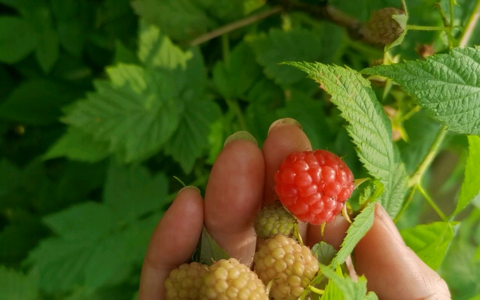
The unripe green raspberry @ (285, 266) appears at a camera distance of 14.5 cm.
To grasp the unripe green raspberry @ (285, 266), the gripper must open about 1.6 cm.
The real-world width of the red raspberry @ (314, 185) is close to 1.8 cm.
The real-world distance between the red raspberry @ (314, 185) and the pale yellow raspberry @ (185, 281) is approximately 4.2 cm.
